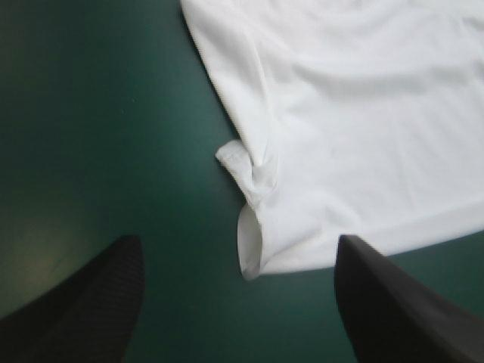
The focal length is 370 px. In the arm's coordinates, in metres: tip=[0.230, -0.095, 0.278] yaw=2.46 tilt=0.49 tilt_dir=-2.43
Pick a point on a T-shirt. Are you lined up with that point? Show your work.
T-shirt: at (253, 178)
Going straight down, the gripper lands at: (219, 229)
Offset right in the image ≈ 0.028 m
Offset up in the image ≈ 0.040 m
Image right, in the arm's axes = (cos(yaw), sin(yaw)) = (cos(2.46), sin(2.46)) = (-0.777, 0.630)
Image up, in the arm's axes = (-sin(yaw), cos(yaw)) = (-0.630, -0.777)
Move = offset right × image right + offset up × image up = 0.028 × (-0.777, 0.630) + 0.040 × (-0.630, -0.777) = (-0.047, -0.013) m
New position = tip + move = (0.230, -0.095) + (-0.047, -0.013) = (0.183, -0.108) m
Distance to move = √((-0.047)² + (-0.013)²) = 0.049 m
Lined up (within 0.02 m)? 0.049 ≥ 0.02, so no
